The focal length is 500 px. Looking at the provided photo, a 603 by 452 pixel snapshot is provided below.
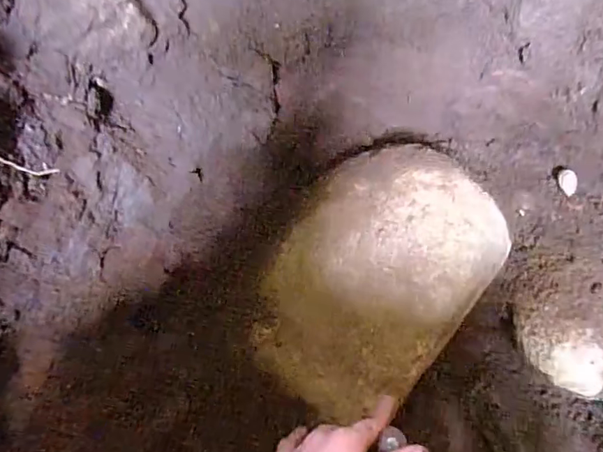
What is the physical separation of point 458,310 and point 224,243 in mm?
248

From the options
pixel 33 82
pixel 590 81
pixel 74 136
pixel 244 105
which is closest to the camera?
pixel 33 82

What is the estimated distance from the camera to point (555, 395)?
61.9cm

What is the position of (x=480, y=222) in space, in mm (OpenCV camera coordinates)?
(176, -3, 486)

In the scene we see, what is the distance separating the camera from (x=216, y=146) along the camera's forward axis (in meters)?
0.478

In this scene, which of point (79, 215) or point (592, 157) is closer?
point (79, 215)

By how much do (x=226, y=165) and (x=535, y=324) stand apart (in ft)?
1.221

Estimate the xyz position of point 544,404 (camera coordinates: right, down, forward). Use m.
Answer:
(0.299, 0.221, 0.611)

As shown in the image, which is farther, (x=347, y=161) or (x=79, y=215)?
(x=347, y=161)

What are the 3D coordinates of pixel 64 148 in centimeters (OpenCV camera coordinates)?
(-18.1, -5.9, 37.9)

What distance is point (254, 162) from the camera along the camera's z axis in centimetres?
50.4

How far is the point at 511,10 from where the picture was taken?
514mm

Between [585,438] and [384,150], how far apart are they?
424 mm

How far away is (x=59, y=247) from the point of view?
15.70 inches

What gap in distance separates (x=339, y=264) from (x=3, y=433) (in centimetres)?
32.9

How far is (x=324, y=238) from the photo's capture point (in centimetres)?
51.0

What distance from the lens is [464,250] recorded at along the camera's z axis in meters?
0.470

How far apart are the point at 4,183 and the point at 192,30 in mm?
205

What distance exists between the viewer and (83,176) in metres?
0.396

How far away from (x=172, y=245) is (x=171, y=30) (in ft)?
0.653

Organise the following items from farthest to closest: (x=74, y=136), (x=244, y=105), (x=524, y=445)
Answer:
(x=524, y=445), (x=244, y=105), (x=74, y=136)

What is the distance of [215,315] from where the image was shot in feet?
1.760

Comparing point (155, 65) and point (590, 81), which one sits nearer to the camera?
point (155, 65)
